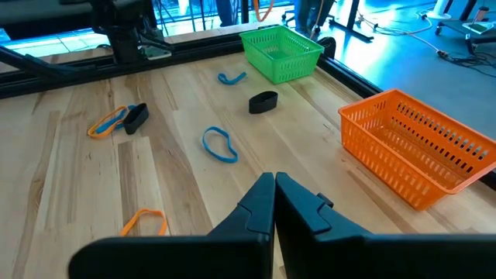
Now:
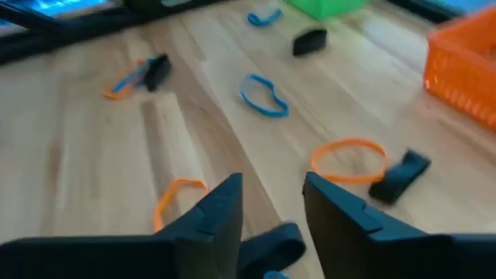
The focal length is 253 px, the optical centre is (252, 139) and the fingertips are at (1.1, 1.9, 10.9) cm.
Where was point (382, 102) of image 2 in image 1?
[310, 154]
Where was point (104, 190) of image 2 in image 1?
[78, 216]
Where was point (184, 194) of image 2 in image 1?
[145, 221]
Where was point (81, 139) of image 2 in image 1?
[63, 171]
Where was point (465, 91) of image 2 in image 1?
[364, 151]
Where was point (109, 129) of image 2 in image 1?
[89, 164]
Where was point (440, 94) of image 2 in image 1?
[351, 151]
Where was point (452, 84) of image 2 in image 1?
[357, 145]
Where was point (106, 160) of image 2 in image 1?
[83, 191]
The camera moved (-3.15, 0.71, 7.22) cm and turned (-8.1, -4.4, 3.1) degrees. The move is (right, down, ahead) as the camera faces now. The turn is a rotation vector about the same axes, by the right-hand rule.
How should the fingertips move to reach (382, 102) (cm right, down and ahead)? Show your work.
Match in image 1: (310, 154)
Lens distortion: small
Corrected for the turn = (310, 154) rotated by (8.1, 4.4, -3.1) degrees = (331, 114)
Disparity in x = 331 - 382 = -51 px
Pixels from centre = 331 - 252 = 79 px
Depth = (focal length * move right - pixels from centre * move ahead) / disparity = (253 * (-3.15) - 79 * 7.22) / (-51) = (-796.95 - 570.38) / (-51) = -1367.33 / (-51) = 26.8 cm
Right of the camera = (x - centre x) * depth / focal length = (382 - 252) * 26.8 / 253 = 13.8 cm
Down from the camera = (y - centre y) * depth / focal length = (102 - 139) * 26.8 / 253 = -3.9 cm
From the fingertips = (right, down, depth) - fingertips = (13.8, -3.9, 26.8) - (1.1, 1.9, 10.9) = (12.7, -5.8, 15.9) cm
If I closed now, would that point be between the fingertips? no
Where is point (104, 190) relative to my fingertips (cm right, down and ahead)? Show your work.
Match in image 1: (78, 216)
Lens distortion: small
Corrected for the turn = (78, 216) rotated by (8.1, 4.4, -3.1) degrees = (113, 184)
Disparity in x = 113 - 104 = 9 px, too small to triangulate
Depth by eye ~ 23.0 cm
Right of the camera ~ -13.7 cm
Down from the camera ~ 4.6 cm
From the fingertips = (right, down, depth) - fingertips = (-13.7, 4.6, 23.0) - (1.1, 1.9, 10.9) = (-14.8, 2.7, 12.1) cm
If I closed now, would that point be between the fingertips? no
